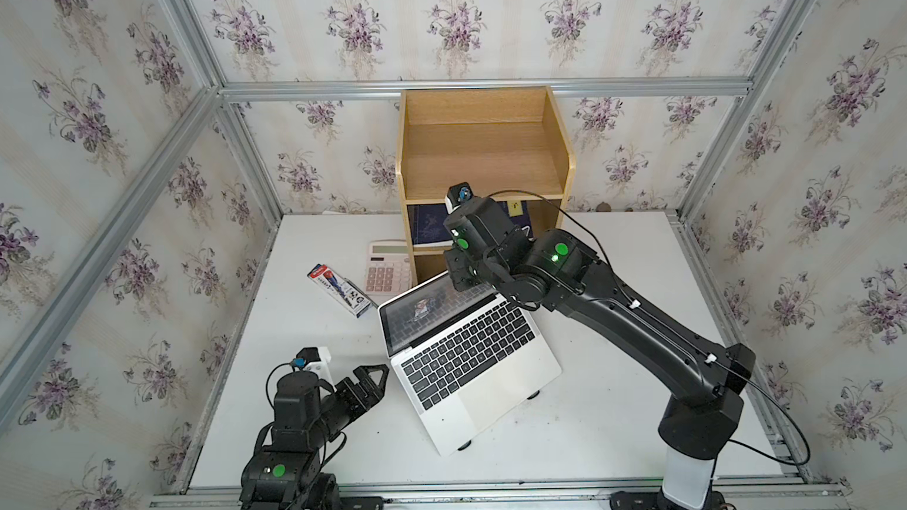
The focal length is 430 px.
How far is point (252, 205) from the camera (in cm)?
114.9
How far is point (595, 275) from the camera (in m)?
0.470
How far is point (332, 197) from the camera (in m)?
1.232
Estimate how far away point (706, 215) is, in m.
1.211
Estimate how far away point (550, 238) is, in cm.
48.7
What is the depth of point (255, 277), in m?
1.143
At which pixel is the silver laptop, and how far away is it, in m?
(462, 361), 0.857 m
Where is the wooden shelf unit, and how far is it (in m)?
(512, 147), 0.918 m
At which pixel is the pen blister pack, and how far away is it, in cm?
(342, 289), 104.3 cm
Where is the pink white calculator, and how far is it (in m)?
(388, 265), 1.075 m
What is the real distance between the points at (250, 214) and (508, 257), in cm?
89.9
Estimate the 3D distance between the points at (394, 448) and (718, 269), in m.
0.943
